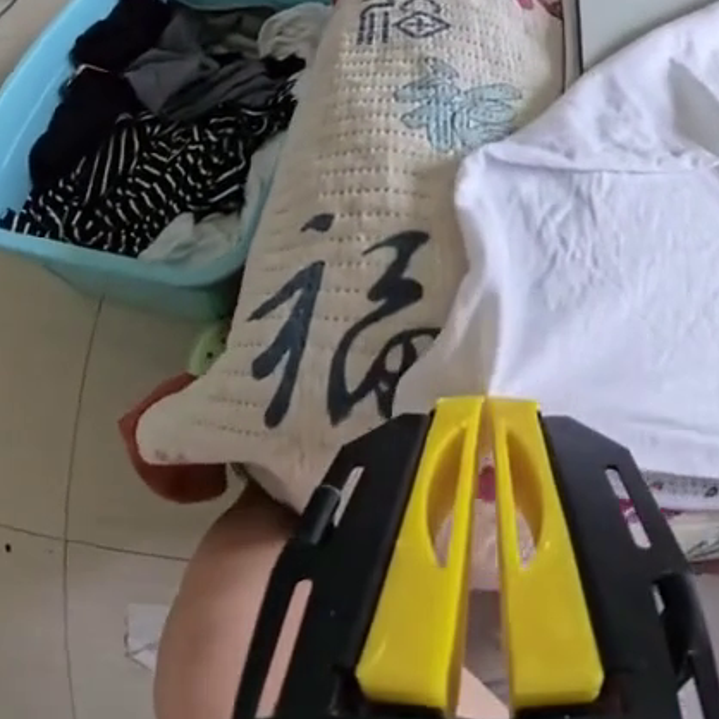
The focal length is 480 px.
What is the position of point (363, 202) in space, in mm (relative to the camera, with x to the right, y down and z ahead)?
(0, -80, 241)

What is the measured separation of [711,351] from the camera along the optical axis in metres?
0.232

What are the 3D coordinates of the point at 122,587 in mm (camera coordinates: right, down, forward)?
(-363, 316, 630)

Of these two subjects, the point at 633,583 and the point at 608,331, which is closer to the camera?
the point at 633,583

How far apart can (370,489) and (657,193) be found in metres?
0.280

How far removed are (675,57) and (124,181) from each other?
0.624 m

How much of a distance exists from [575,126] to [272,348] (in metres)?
0.222

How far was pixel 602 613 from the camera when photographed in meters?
0.060

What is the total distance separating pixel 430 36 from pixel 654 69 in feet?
0.606

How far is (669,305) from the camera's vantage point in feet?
0.769

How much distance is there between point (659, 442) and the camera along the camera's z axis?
0.212 meters

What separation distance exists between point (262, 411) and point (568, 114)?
0.251 m

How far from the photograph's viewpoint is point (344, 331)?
0.222 m

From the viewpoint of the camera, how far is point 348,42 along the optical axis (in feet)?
0.992

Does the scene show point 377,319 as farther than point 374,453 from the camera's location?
Yes

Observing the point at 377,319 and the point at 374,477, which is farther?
the point at 377,319

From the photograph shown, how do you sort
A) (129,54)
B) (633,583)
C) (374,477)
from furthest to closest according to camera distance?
(129,54) > (374,477) > (633,583)

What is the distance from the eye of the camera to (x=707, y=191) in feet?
0.878

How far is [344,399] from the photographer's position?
216 millimetres

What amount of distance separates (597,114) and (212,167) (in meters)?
0.455

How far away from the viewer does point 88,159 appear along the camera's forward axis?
562 mm

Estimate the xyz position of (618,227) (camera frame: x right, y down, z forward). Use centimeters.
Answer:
(14.4, -7.9, 24.2)

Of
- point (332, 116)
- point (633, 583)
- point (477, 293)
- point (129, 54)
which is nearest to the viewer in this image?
point (633, 583)
